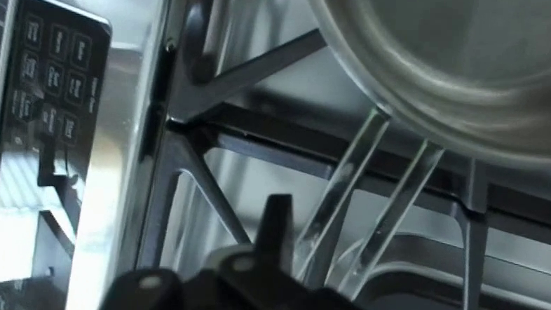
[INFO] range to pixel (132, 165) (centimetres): 31.1
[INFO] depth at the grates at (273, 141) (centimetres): 29.9
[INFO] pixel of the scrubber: No scrubber in this image
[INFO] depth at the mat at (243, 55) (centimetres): Not in the image
